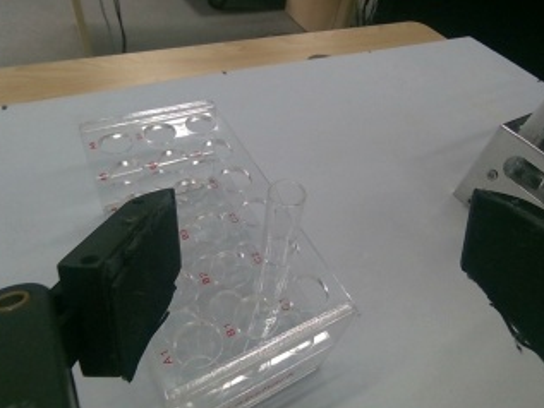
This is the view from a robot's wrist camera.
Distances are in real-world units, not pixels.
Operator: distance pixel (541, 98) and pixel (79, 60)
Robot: 54.6 cm
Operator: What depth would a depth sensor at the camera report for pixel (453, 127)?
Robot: 37.9 cm
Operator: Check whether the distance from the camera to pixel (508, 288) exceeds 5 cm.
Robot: yes
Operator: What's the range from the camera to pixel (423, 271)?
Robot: 25.4 cm
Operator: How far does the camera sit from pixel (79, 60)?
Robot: 41.1 cm
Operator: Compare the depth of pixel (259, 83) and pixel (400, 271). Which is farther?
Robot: pixel (259, 83)
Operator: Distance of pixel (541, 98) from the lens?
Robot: 44.6 cm
